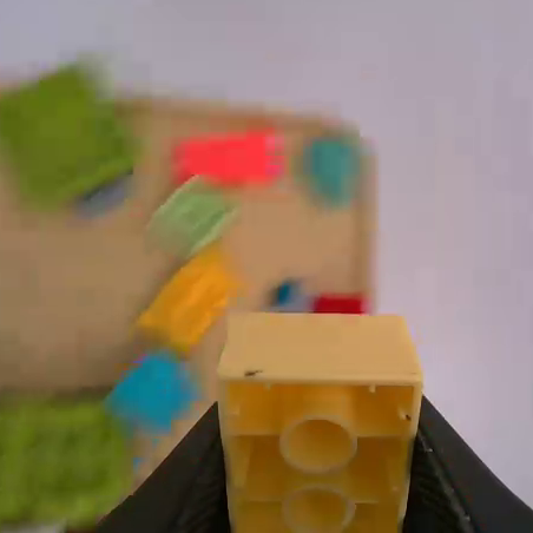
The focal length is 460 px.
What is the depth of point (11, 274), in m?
0.26
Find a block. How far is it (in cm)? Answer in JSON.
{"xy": [320, 390], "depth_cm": 7.1}
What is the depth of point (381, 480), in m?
0.08
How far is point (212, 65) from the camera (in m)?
0.31
